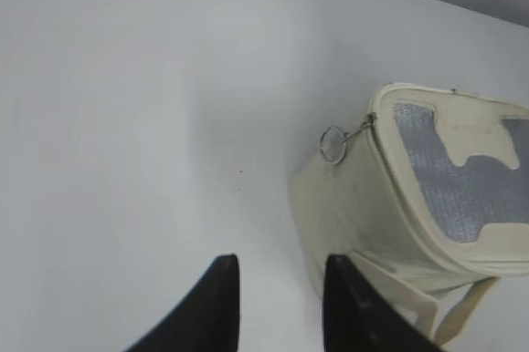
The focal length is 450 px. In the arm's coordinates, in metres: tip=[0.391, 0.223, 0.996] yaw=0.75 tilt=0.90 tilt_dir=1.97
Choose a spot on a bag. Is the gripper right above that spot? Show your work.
Bag: at (438, 193)
Going straight down, the gripper lands at: (144, 349)
Gap right in the image: about 0.162 m
Gap up in the image: about 0.096 m
Image right, in the arm's axes = (cos(yaw), sin(yaw)) = (cos(0.75), sin(0.75)) = (0.732, 0.682)
Image up, in the arm's axes = (-sin(yaw), cos(yaw)) = (-0.682, 0.732)
Move = gap right * image right + gap up * image up = 0.162 * (0.732, 0.682) + 0.096 * (-0.682, 0.732) = (0.053, 0.181) m
Target = tip + move = (0.391, 0.223) + (0.053, 0.181) = (0.444, 0.404) m
Length of the move = sqrt(0.053^2 + 0.181^2) = 0.189 m
Lined up (within 0.02 m)? 0.189 >= 0.02, so no
